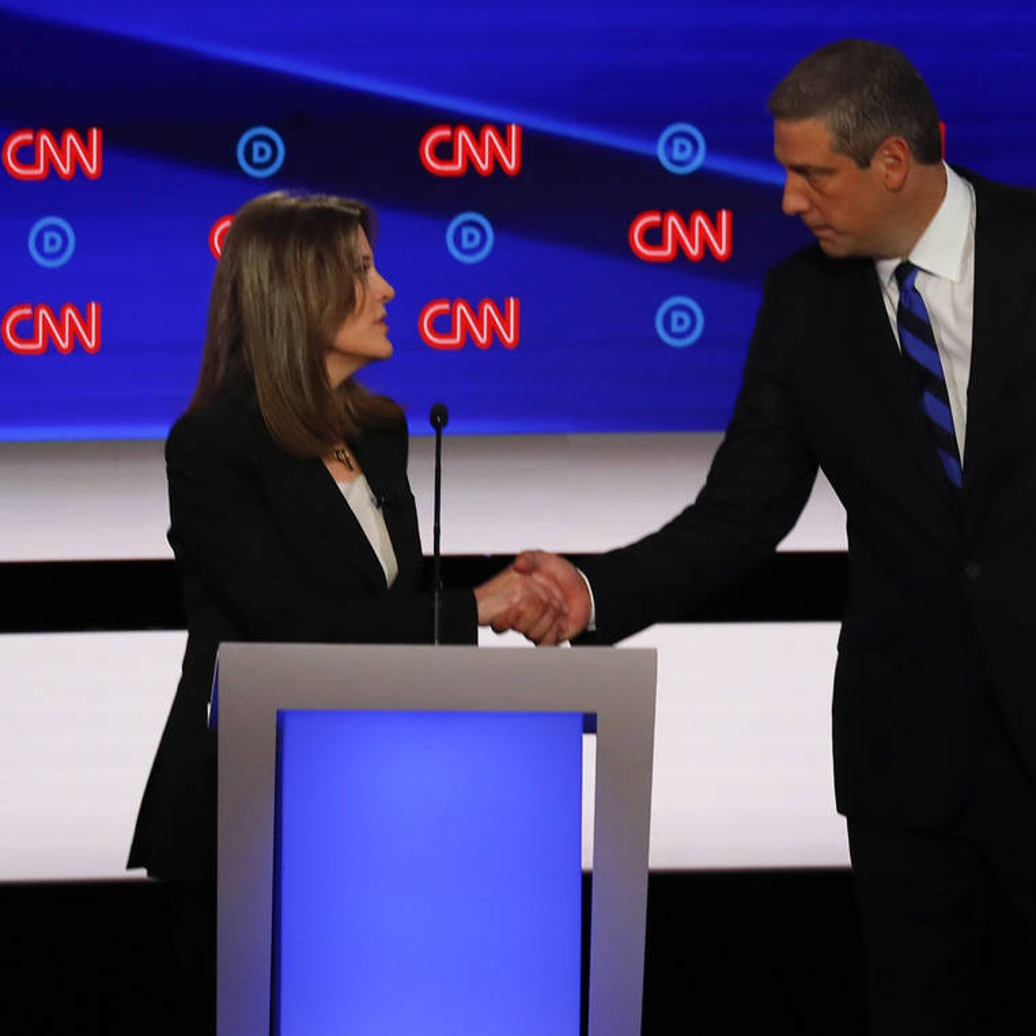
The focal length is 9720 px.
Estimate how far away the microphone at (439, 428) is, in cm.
1077.6
